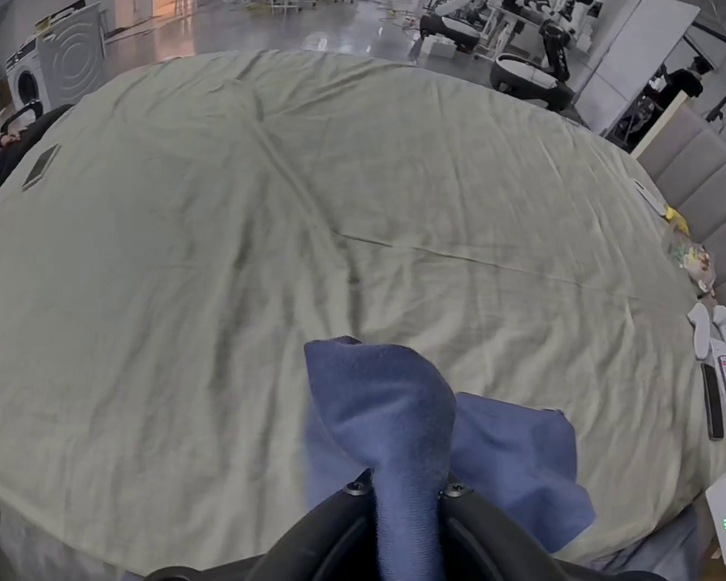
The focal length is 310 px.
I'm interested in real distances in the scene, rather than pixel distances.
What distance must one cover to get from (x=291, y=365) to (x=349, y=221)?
0.616ft

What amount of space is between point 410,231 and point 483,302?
4.91 inches

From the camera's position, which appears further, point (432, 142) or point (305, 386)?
point (432, 142)

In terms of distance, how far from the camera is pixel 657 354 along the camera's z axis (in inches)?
13.60

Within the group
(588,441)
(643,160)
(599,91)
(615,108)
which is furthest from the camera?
(599,91)

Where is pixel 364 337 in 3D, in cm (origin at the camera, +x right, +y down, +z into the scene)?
(0.1, 4.5, 29.5)

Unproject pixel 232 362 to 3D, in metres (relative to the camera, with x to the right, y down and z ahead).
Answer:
(-0.122, 0.062, 0.265)

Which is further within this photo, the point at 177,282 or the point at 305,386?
the point at 177,282

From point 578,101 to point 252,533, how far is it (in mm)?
3938

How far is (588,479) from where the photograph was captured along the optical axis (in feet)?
0.771

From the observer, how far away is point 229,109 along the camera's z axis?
507 mm

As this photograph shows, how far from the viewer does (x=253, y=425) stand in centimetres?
23.8

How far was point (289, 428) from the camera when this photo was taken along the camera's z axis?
0.241 m

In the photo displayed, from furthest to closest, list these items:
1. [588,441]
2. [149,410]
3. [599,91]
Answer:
[599,91], [588,441], [149,410]

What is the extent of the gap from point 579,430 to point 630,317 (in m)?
0.252

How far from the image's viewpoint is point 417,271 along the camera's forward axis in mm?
348

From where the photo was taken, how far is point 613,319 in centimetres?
36.5

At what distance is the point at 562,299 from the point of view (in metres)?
0.365

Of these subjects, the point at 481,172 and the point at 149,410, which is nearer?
the point at 149,410

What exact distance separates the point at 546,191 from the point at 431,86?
0.433 meters

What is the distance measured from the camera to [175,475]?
0.666 feet

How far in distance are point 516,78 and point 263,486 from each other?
2855 mm

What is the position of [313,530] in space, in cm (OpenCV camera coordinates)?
(-1.5, 6.1, 6.3)
